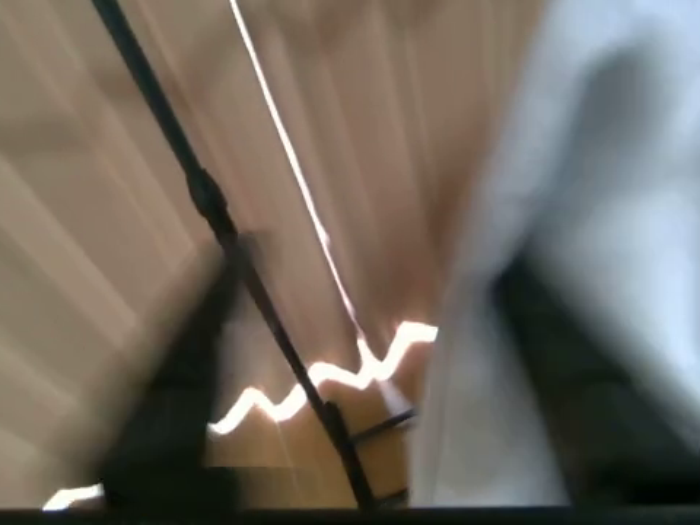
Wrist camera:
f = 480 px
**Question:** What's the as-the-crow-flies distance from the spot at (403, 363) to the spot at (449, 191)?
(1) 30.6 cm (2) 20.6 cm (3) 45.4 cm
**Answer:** (3) 45.4 cm

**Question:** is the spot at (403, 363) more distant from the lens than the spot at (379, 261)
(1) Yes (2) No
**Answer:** (1) Yes

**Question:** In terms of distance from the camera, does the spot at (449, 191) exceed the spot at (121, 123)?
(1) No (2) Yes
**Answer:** (2) Yes

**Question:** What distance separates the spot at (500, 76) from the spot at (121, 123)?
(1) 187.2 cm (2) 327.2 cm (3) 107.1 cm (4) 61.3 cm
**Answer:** (4) 61.3 cm

